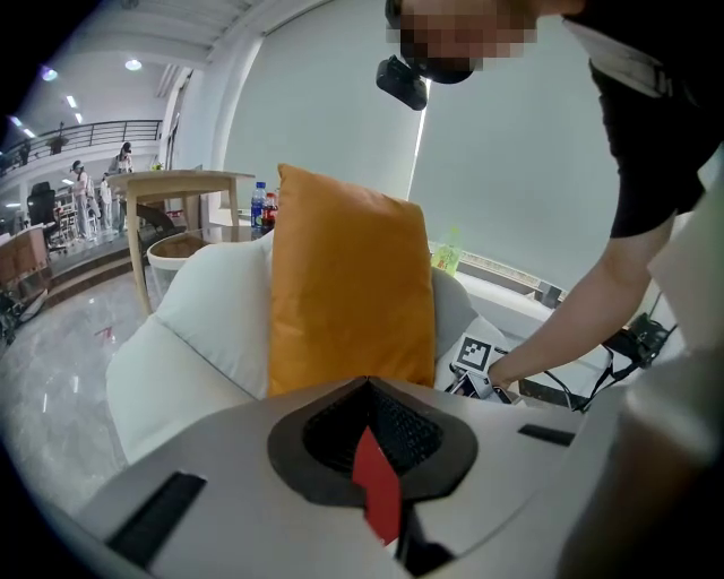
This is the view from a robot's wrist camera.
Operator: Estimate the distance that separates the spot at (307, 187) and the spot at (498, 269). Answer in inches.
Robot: The spot at (498, 269) lies at a distance from the spot at (307, 187) of about 32.2 inches.
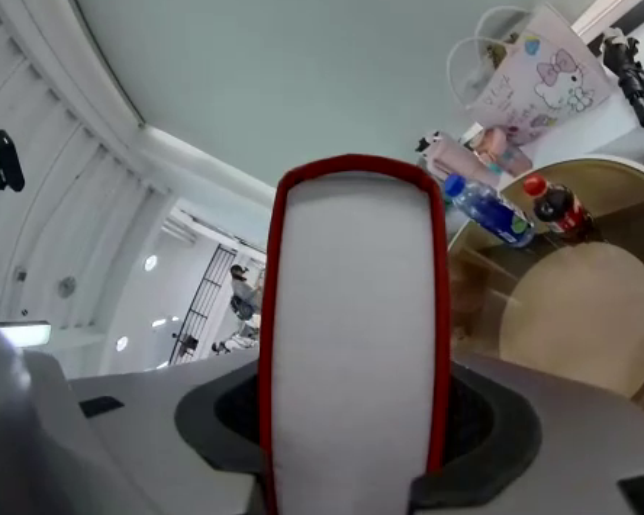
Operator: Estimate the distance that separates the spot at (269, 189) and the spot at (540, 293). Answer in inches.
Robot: The spot at (540, 293) lies at a distance from the spot at (269, 189) of about 62.7 inches.
